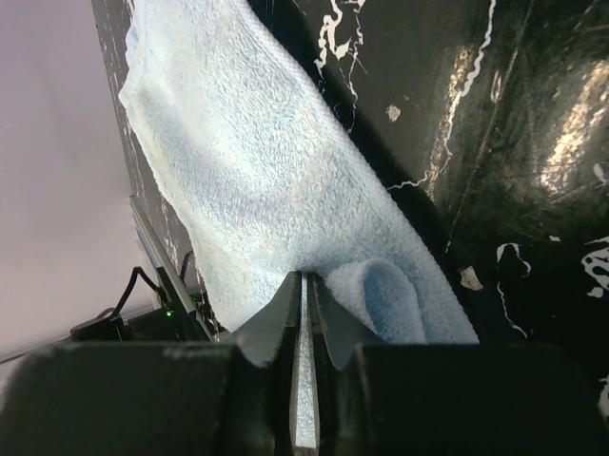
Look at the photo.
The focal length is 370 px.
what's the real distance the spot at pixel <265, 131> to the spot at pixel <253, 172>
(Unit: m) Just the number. 0.020
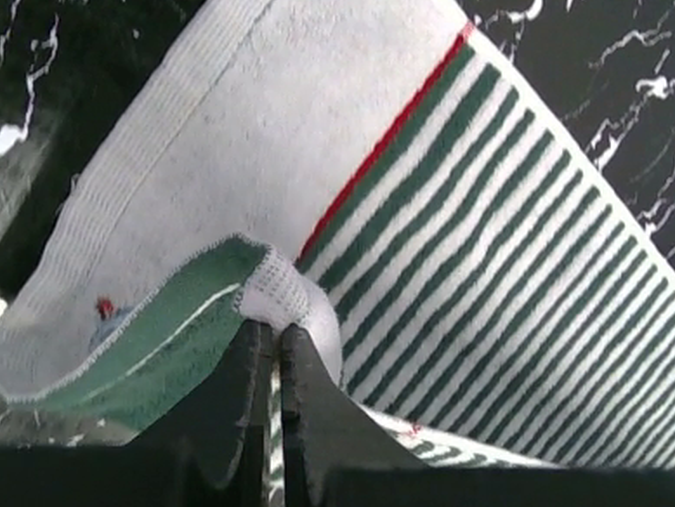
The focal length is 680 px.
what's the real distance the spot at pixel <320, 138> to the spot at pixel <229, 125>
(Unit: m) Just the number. 0.037
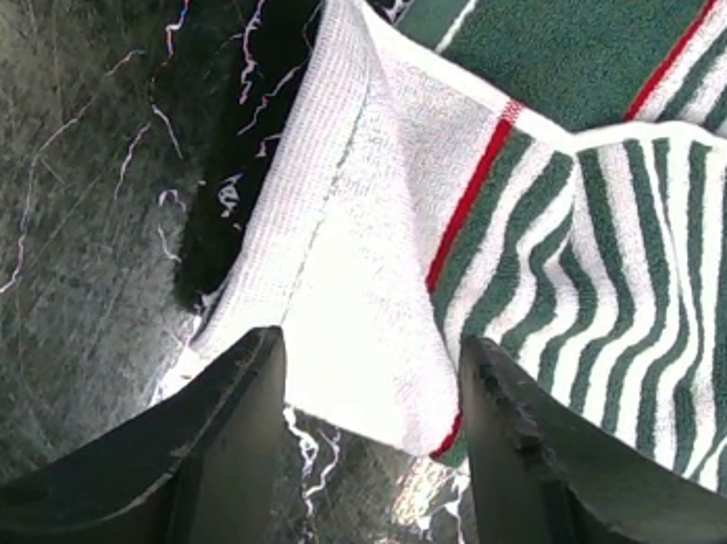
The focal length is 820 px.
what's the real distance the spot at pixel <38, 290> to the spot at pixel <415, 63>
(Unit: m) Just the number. 0.131
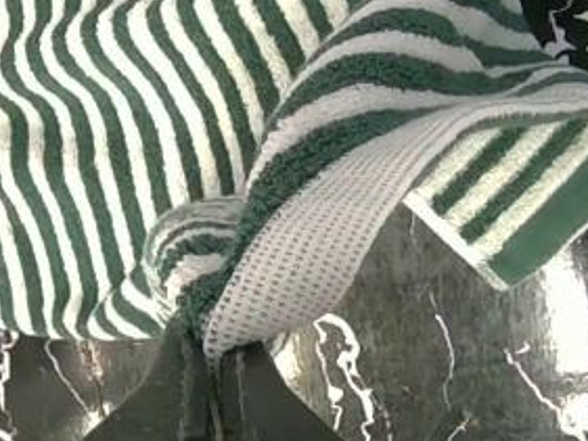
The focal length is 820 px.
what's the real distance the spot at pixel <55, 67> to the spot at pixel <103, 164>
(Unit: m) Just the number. 0.048
